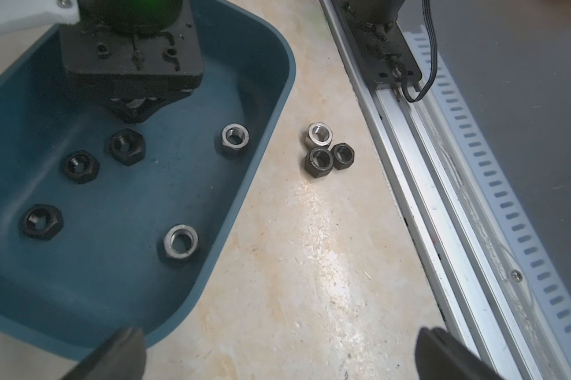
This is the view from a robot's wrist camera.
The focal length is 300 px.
**Question:** Taking x to grow rightward, would the offset dx = x_centre - x_object for the black nut at pixel x=42, y=223 be negative or positive?
**Answer:** positive

**Question:** If the silver nut at pixel x=318, y=133 tows the black nut at pixel x=42, y=223 behind it, which way is the pair heading in the image, left or right?
**Answer:** right

**Question:** I want to add a text label beside the silver nut at pixel x=318, y=133 on its side away from the gripper. Should it go to the right or left of the silver nut at pixel x=318, y=133?
**Answer:** right

